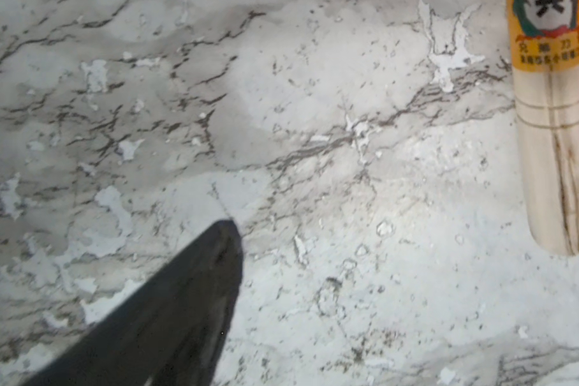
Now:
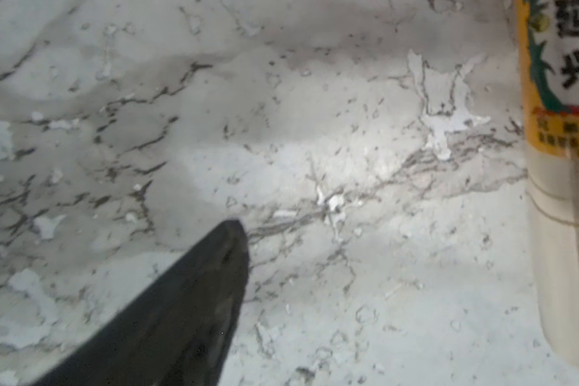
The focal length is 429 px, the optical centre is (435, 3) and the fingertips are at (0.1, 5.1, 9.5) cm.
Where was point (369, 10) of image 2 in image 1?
out of view
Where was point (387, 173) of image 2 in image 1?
[402, 104]
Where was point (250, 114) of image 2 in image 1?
[294, 53]
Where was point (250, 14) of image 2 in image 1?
out of view
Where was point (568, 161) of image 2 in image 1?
[543, 75]
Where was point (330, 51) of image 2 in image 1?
[358, 1]
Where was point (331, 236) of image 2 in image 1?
[356, 158]
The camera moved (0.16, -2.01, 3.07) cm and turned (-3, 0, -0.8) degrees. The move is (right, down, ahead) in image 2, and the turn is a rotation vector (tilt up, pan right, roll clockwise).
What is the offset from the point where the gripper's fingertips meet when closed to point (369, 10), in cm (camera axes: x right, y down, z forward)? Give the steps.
Match in image 1: out of view, so can't triangulate
Depth ≈ 11.0 cm
Right of the camera = (x − centre x) × depth / focal length = (369 − 435) × 11.0 / 429 = -1.7 cm
Down from the camera = (y − centre y) × depth / focal length = (10 − 3) × 11.0 / 429 = 0.2 cm
From the fingertips = (right, down, depth) − fingertips = (-1.7, 0.2, 11.0) − (0.1, 5.1, 9.5) = (-1.8, -4.9, 1.5) cm
Would closing now pinch that exact spot? no
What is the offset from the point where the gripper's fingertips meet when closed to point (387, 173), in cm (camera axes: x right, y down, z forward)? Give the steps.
Match in image 1: (402, 104)
Lens distortion: small
Corrected for the turn = (402, 104) rotated by (3, 0, 0.8) degrees = (401, 80)
Disparity in y = 80 − 173 = -93 px
Pixels from centre = 80 − 3 = 77 px
Depth = (focal length × move down − pixels from centre × move ahead) / disparity = (429 × (-2.01) − 77 × 3.07) / (-93) = (-862.29 − 236.39) / (-93) = -1098.68 / (-93) = 11.8 cm
Right of the camera ≈ -1.3 cm
Down from the camera ≈ 4.4 cm
From the fingertips = (right, down, depth) − fingertips = (-1.3, 4.4, 11.8) − (0.1, 5.1, 9.5) = (-1.4, -0.7, 2.3) cm
Would closing now pinch that exact spot? no
